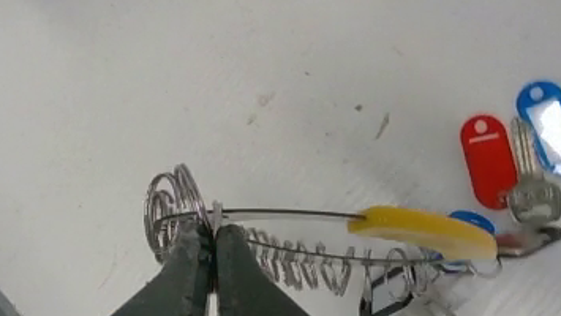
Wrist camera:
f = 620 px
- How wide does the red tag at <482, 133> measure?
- That'd be about 2.2cm.
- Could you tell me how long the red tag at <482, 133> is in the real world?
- 4.7cm end to end.
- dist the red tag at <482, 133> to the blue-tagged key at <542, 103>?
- Roughly 3.1cm.
